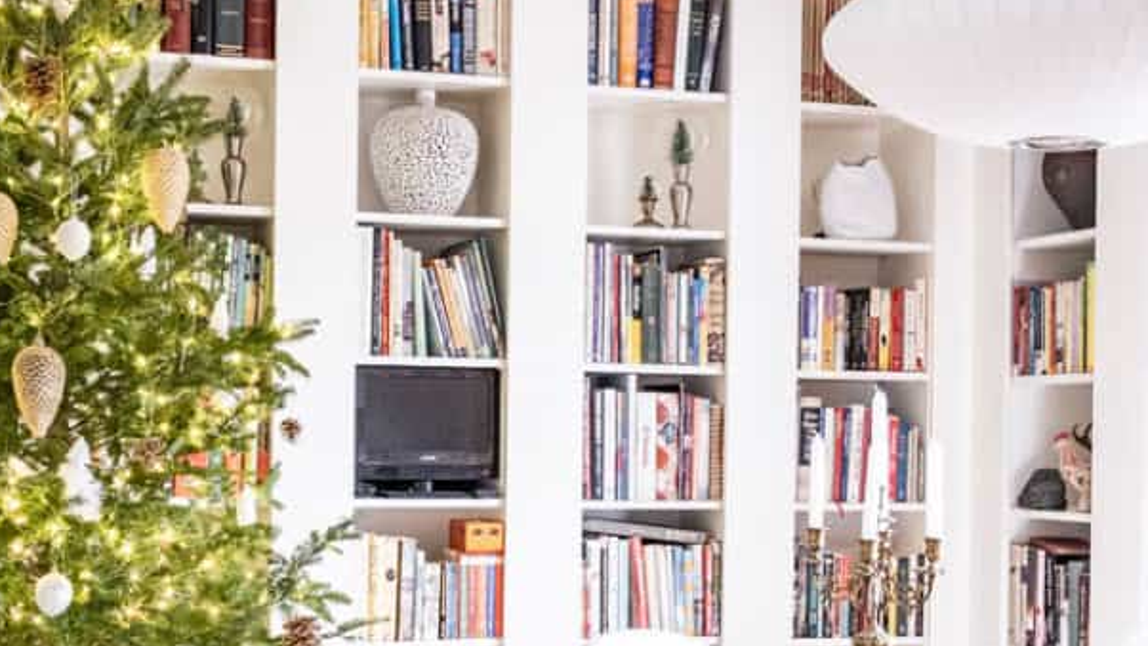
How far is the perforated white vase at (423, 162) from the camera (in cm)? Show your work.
Edges: (423, 89), (423, 217)
Physical span ≈ 31.1 cm
Apparent span = 217 - 89 = 128 px
Focal length ≈ 1860 px
Distance = focal length × physical span / apparent span = 1860 × 31.1 / 128 = 451.9 cm
